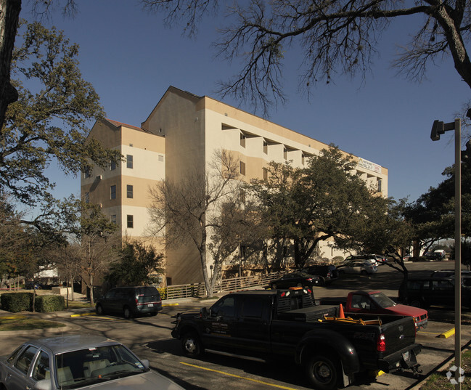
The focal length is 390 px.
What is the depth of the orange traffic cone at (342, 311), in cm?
894.5
